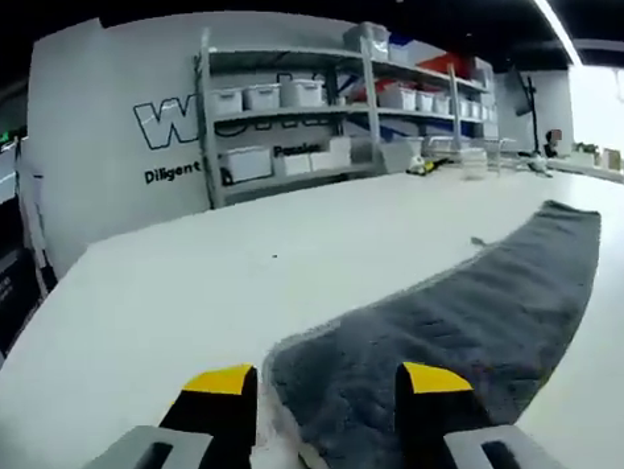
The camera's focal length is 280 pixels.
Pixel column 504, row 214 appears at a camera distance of 1.7 ft.
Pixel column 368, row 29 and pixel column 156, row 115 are 7.4 ft apart.
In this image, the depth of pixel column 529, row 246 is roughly 1.1 ft.
